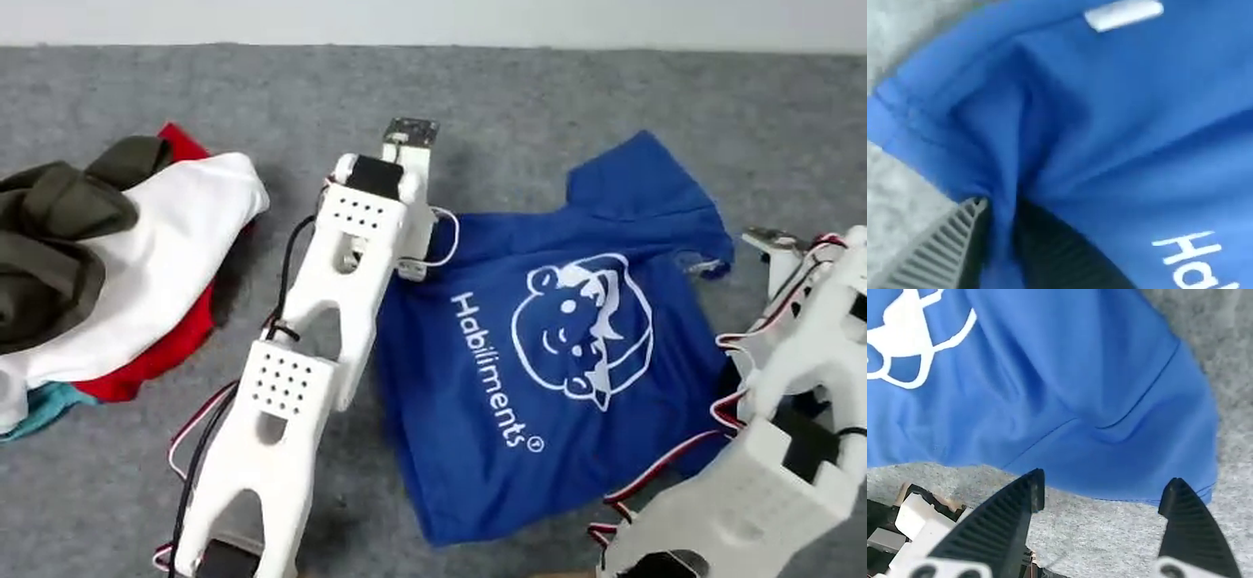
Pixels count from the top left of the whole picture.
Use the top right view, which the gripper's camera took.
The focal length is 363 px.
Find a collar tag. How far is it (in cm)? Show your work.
Pixel: (1123, 12)
Edge pixels: (1087, 22), (1159, 1)
Size in pixels = sqrt((1159 - 1087)^2 + (22 - 1)^2) = 75 px
Physical size ≈ 2.3 cm
Depth = focal length * physical size / size in pixels = 363 * 2.3 / 75 = 11.1 cm
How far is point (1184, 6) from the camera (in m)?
0.115
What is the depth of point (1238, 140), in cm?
12.8
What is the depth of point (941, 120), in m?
0.124
